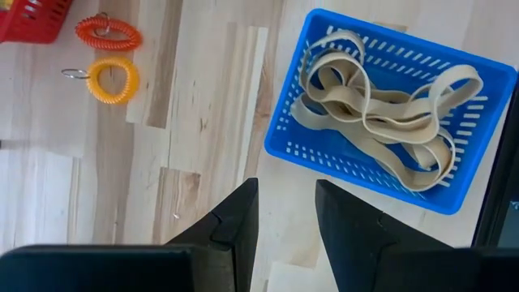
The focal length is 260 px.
State whether the red basket at (31, 23) lies to the right or left of the blue basket at (406, 60) as seen in the image.
=> Left
With respect to the red basket at (31, 23), is the yellow coil at (122, 62) on the right or the left as seen in the photo?
=> Right
Would the fingertips overshoot the red basket at (31, 23) if the gripper advanced 30 cm?
=> Yep
